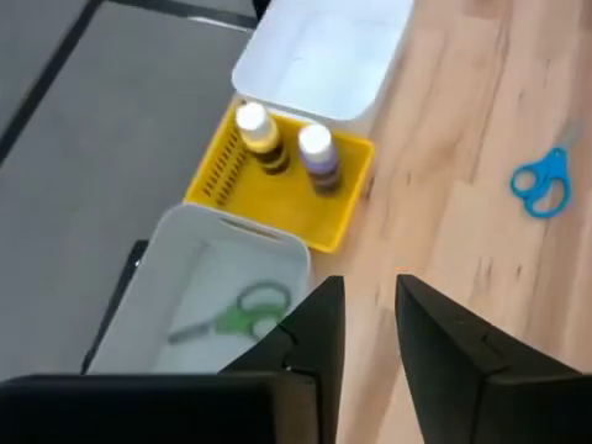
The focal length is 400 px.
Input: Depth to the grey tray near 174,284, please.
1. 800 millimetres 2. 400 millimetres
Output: 2
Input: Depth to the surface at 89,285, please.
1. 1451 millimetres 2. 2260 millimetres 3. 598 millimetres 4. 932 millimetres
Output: 1
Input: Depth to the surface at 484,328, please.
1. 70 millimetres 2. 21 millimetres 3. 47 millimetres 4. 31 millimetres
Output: 1
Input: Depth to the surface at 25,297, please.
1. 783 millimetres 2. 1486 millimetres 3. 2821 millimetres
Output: 2
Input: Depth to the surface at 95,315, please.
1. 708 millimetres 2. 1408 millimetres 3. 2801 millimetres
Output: 2
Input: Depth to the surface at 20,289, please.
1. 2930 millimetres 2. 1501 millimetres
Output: 2
